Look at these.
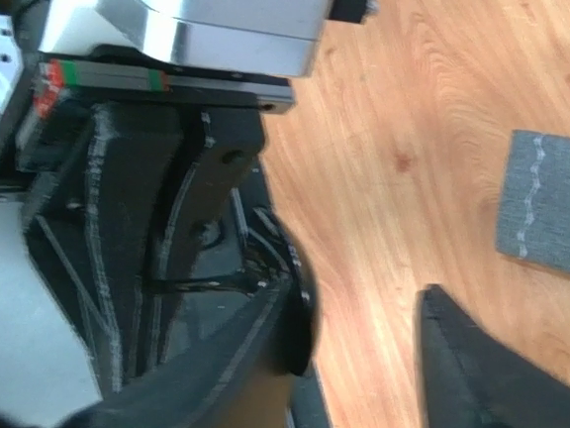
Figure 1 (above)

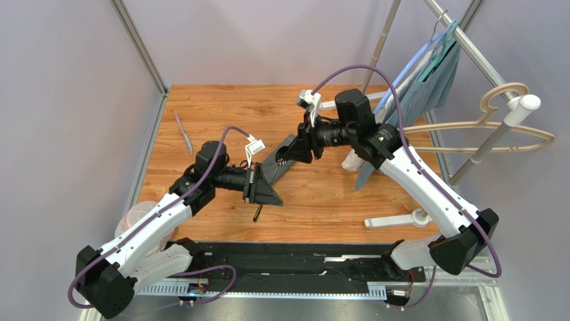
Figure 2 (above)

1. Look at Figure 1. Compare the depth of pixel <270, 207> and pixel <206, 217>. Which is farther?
That would be pixel <270, 207>.
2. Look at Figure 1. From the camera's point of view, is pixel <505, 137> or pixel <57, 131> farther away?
The farther one is pixel <505, 137>.
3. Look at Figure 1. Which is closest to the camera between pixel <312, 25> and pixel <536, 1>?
Pixel <312, 25>.
